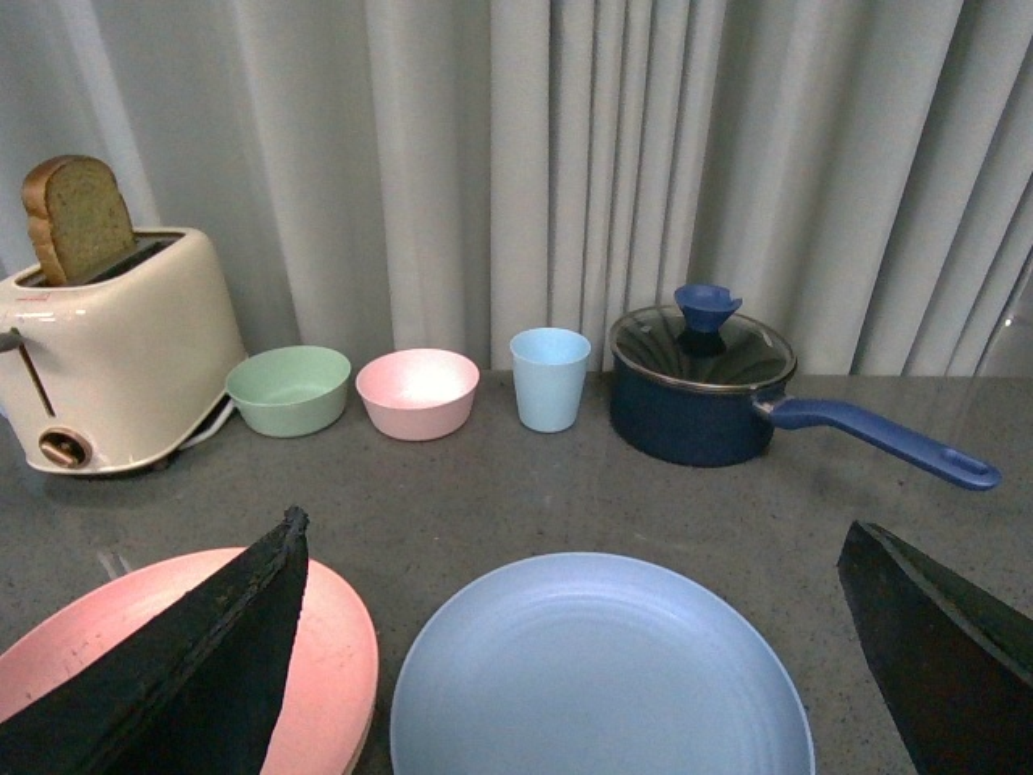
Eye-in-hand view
the depth move for the blue cup to reach the blue plate located at (602, 670), relative to the camera, is closer
In the image, the blue cup is, relative to the bread slice, on the right.
To place the blue cup at the toaster, the robot would have to move it horizontally to the left in the image.
For the toaster to get to the pink plate located at (336, 654), it must be dragged across the image to the right.
To reach the pink bowl located at (418, 393), the bread slice would have to move horizontally in the image, toward the right.
If the robot picked up the lidded dark-blue pot located at (701, 396), it would carry it to the pink plate located at (336, 654) by moving it to the left in the frame.
